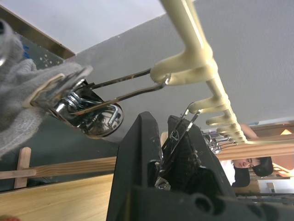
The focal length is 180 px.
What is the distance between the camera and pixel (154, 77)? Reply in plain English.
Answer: It's about 9.0 cm away.
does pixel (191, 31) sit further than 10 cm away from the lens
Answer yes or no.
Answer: No
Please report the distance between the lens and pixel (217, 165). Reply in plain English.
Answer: Pixel (217, 165) sits about 6.7 cm away.
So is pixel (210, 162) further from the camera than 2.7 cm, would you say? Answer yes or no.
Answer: Yes
